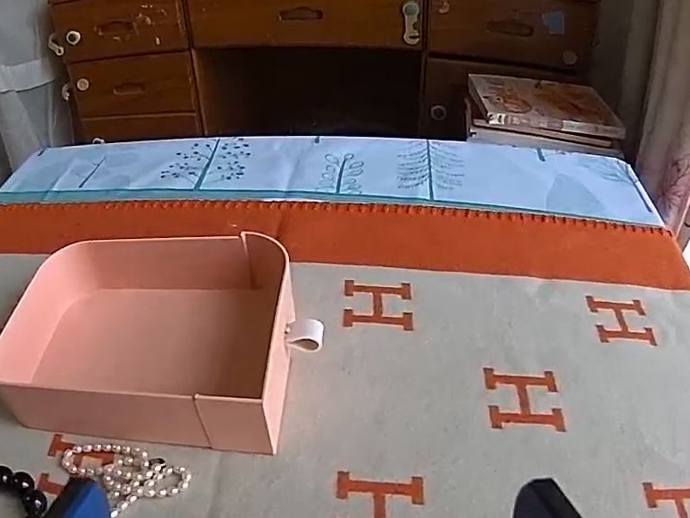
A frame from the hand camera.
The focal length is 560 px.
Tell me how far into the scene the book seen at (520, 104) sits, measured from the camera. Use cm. 80.4 cm
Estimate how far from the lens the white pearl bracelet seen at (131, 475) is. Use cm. 28.7 cm
